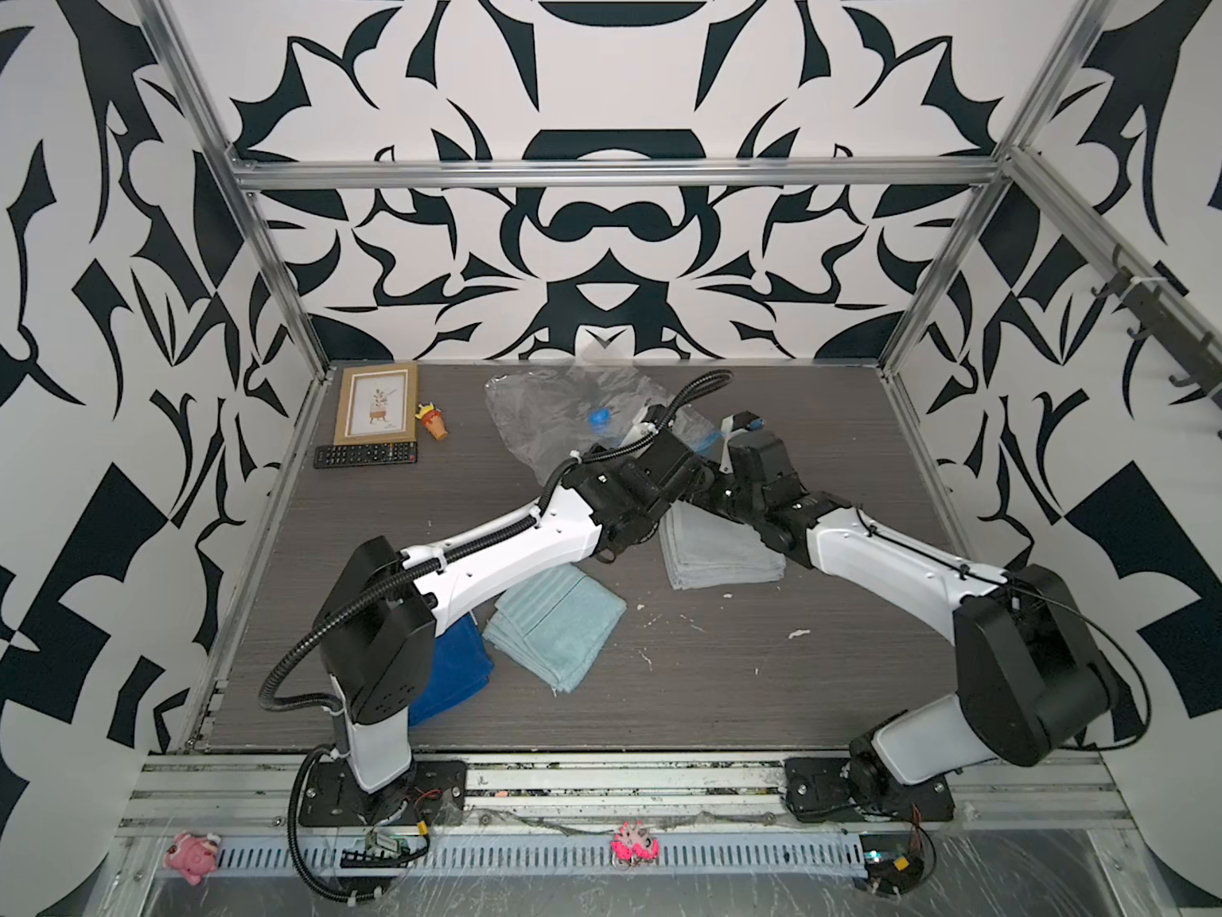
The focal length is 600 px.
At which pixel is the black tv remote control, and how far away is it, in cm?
(324, 456), 105.1 cm
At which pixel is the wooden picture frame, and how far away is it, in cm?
(378, 403), 114.5 cm
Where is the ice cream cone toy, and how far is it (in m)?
(428, 413), 1.102 m
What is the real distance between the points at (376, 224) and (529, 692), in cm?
78.6
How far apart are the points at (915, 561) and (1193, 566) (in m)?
0.394
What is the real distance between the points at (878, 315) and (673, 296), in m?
0.410
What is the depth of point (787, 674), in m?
0.853
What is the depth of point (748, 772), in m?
0.776
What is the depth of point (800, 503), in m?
0.673
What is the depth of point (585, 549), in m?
0.566
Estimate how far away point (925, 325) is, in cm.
115.9
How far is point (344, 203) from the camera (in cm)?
99.7
